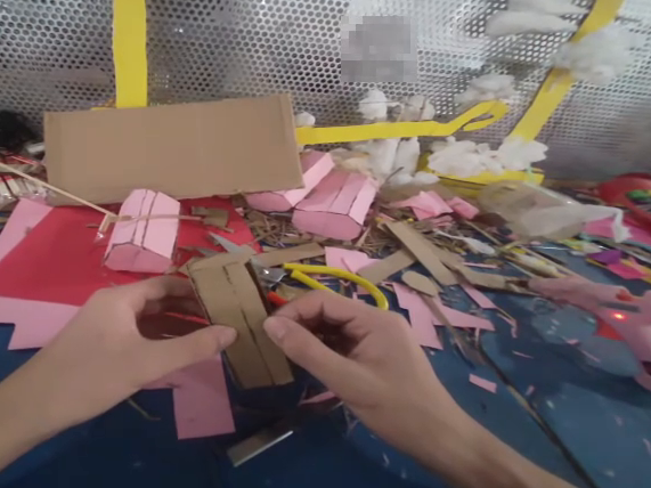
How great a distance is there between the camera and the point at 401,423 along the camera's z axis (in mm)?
233

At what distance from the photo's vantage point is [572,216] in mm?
575

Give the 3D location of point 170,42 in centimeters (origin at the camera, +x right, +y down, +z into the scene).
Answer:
(-19.2, -34.7, 38.2)

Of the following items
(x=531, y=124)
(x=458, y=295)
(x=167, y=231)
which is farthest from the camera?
(x=531, y=124)

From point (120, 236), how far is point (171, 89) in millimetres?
316

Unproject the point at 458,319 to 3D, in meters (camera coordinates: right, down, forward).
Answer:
(0.119, 0.092, 0.431)

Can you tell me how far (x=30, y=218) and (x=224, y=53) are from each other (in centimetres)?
37.9

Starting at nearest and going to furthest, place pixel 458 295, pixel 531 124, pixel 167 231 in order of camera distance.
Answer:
1. pixel 167 231
2. pixel 458 295
3. pixel 531 124

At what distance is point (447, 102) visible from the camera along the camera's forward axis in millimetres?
592

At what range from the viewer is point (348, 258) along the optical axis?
1.482 ft

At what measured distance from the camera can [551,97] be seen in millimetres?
609

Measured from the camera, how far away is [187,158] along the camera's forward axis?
40.5cm

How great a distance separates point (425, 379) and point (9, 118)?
0.617 m

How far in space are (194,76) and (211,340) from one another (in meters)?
0.445

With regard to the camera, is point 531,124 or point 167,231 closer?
point 167,231

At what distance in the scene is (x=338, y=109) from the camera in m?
0.551

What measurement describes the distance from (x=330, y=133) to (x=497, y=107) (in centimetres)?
26.2

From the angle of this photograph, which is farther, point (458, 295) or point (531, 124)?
point (531, 124)

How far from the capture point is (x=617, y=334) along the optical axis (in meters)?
0.451

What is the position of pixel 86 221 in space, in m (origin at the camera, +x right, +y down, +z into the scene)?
(-0.273, -0.028, 0.362)

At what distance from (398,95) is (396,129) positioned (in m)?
0.067

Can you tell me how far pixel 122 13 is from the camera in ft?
0.979
